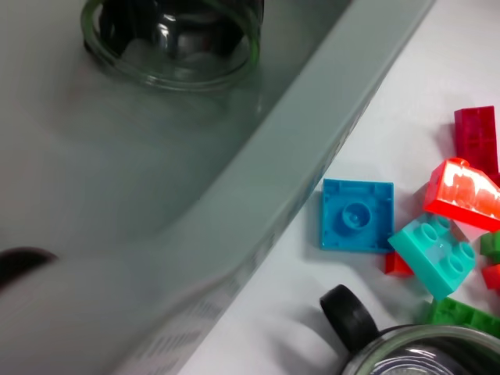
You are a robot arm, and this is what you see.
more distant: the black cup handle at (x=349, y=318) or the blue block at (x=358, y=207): The blue block
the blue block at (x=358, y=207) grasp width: 3.1 centimetres
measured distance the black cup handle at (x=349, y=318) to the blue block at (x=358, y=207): 5.6 centimetres
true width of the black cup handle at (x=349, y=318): 1.4 centimetres
